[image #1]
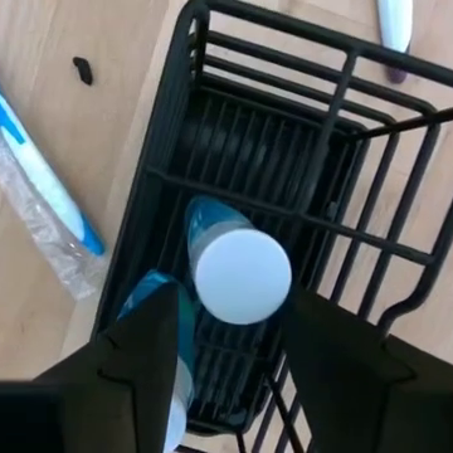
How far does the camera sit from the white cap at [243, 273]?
approximately 93mm
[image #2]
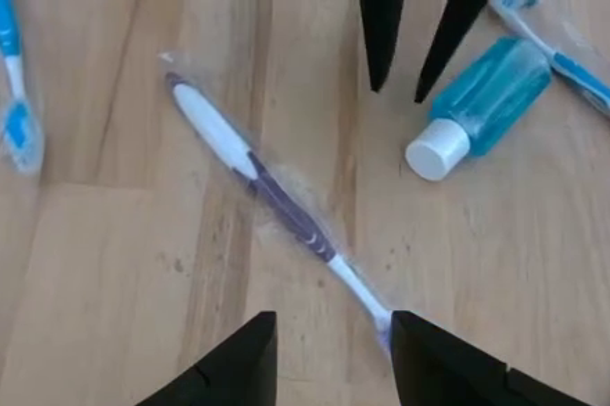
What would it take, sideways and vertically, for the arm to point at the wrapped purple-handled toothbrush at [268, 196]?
21mm left, then 7mm up
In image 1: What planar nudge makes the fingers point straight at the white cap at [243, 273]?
2mm right, then 13mm up
